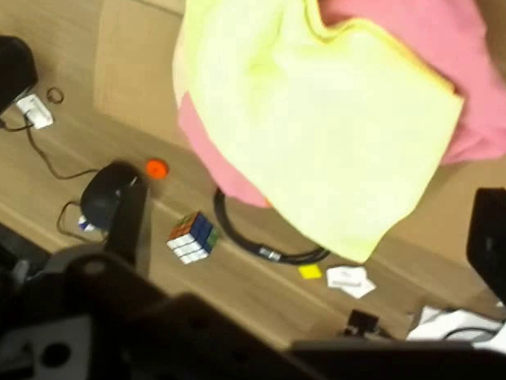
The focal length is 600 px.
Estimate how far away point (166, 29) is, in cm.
54.3
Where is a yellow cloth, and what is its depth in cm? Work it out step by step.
Pixel: (329, 113)
Opposite edges: (192, 96), (407, 49)
Size in pixels = √((407 − 192)² + (96 − 49)²) = 220 px
Physical size ≈ 16.0 cm
Depth = focal length × physical size ÷ size in pixels = 600 × 16.0 ÷ 220 = 43.6 cm
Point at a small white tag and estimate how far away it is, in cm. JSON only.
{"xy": [35, 111], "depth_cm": 107.9}
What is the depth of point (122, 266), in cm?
11.5
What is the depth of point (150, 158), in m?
1.04
